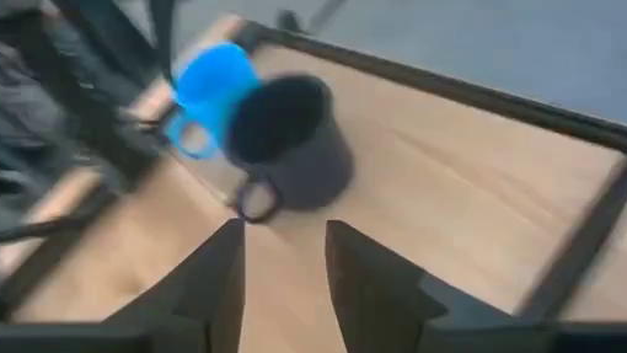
If the image is covered over from the bottom upward, is the black mug at <304, 176> hidden before the blue mug at <223, 59>?
A: yes
B: no
A: yes
If the gripper swept sideways toward the blue mug at <223, 59>, which of its sides, right or left, would the gripper reach first, as seen from the camera?
A: left
B: right
B: right
